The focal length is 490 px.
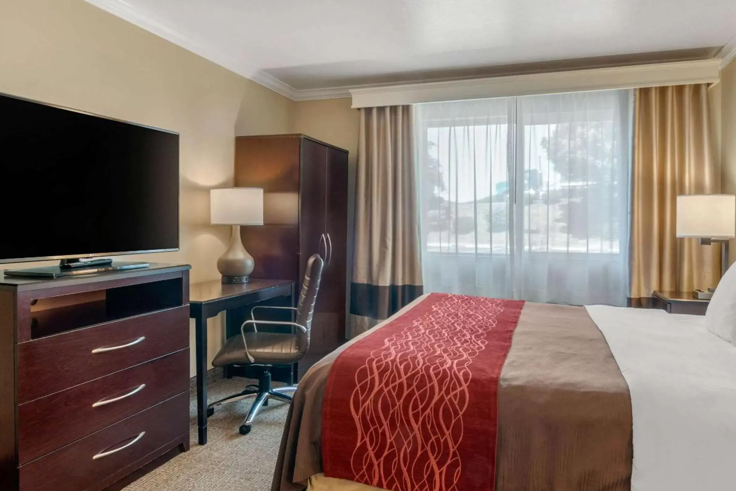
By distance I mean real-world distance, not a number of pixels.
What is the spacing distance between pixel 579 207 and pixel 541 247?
0.46 meters

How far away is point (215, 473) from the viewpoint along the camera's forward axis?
2.38 m

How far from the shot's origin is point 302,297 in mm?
2940

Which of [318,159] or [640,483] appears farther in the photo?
[318,159]

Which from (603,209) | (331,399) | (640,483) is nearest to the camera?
(640,483)

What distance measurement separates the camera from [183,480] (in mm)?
2314

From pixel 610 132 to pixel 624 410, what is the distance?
3.11 meters

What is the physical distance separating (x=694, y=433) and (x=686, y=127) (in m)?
3.15

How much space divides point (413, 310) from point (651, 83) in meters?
2.70

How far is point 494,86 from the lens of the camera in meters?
4.14

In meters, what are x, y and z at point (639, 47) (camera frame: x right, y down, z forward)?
(1.98, -1.44, 3.52)

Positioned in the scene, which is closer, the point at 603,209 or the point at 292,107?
the point at 603,209

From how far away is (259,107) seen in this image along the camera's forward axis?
14.3ft

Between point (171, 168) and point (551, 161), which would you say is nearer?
point (171, 168)

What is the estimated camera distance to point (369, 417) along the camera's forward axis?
174 centimetres

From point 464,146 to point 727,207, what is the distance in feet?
6.73

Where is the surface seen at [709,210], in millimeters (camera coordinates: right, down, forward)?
(2268, -234, 3176)

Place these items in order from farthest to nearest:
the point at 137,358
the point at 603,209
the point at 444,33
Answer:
the point at 603,209 → the point at 444,33 → the point at 137,358

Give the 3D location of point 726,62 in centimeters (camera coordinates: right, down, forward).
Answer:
(268, -137, 359)

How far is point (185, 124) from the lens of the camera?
3480 millimetres

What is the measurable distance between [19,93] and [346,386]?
7.04 feet

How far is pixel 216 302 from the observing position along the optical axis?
2780 millimetres

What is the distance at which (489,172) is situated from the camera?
14.1ft
